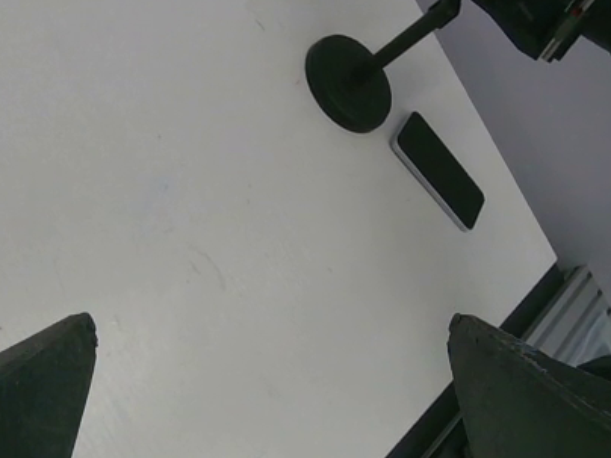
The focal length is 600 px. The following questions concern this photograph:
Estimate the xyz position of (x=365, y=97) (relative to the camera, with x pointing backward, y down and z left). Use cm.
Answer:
(-65.3, -14.1, -6.4)

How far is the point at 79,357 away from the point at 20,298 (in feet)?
0.94

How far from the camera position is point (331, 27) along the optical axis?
0.68 metres

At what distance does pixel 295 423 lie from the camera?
1.585ft

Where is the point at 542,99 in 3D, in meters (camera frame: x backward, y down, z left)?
(-0.800, -0.170, -0.310)

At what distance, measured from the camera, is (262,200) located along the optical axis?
21.16 inches

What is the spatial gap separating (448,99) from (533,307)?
0.29 metres

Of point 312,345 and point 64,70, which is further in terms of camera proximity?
point 312,345

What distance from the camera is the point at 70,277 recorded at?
0.41m

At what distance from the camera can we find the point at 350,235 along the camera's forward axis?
0.59 meters

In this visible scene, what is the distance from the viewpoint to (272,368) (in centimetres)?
48.7

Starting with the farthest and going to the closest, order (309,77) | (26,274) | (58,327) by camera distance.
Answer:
(309,77), (26,274), (58,327)

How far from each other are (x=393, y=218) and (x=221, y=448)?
31.0 centimetres

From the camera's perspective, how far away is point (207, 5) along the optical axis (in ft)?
1.88

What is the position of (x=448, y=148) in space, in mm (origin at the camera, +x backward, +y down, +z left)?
(-726, -95, -171)

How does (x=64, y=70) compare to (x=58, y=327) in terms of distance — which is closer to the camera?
(x=58, y=327)

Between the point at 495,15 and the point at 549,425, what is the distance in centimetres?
50.0

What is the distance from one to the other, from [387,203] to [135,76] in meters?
0.29

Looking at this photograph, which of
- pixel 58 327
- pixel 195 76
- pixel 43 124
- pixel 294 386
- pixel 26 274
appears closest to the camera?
pixel 58 327

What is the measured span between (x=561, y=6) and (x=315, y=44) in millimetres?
250

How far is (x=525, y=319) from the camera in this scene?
0.74 meters

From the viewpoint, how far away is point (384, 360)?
56.5 centimetres
